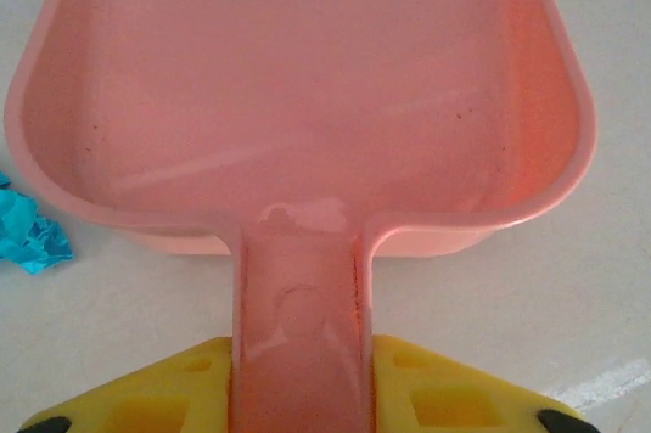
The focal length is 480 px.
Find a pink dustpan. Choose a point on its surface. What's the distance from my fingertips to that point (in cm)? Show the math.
Where the fingertips would meet: pixel (303, 363), depth ≈ 9.4 cm
Pink dustpan: pixel (303, 94), depth ≈ 14.5 cm
Ahead = object depth − fingertip depth = 14.5 − 9.4 = 5.1 cm
Right of the fingertips ≈ 0.1 cm
Down from the fingertips ≈ -6.2 cm
Straight-line distance = √(ahead² + right² + down²) = √(5.1² + 0.1² + (-6.2)²) = 8.0 cm
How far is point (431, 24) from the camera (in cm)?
15.3
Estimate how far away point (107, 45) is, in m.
0.147
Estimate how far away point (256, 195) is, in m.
0.136
